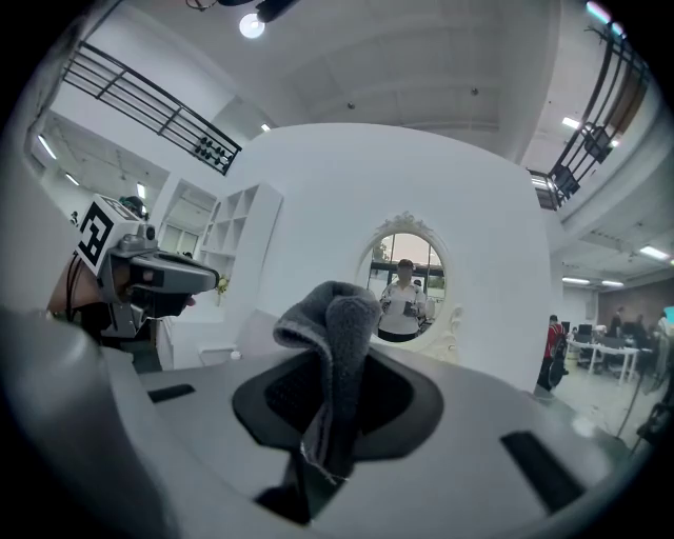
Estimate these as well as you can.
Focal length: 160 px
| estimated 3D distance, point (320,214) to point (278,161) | 3.8 feet |
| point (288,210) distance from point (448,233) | 3.8 feet |
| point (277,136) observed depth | 6.2 feet |
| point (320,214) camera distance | 3.5 feet |
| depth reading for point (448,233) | 2.2 feet |
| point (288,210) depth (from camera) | 4.1 feet |
